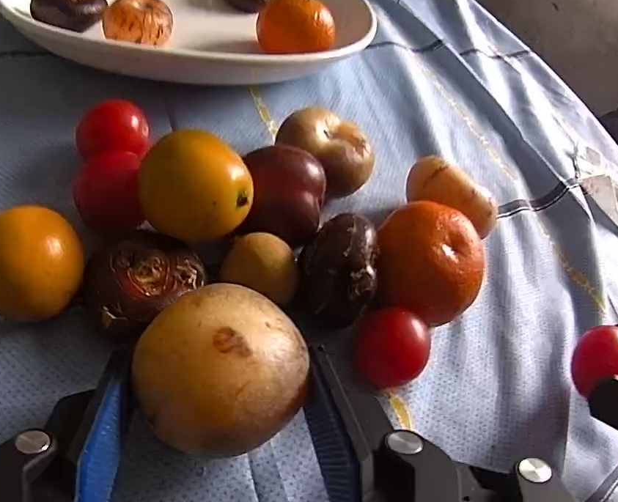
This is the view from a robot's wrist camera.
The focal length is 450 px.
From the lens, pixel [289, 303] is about 15.3 cm away.
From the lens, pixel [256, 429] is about 9.9 cm away.
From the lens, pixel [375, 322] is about 15.0 cm away.
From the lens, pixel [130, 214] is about 14.8 cm away.
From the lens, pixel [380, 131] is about 25.6 cm away.
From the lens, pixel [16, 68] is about 19.8 cm away.
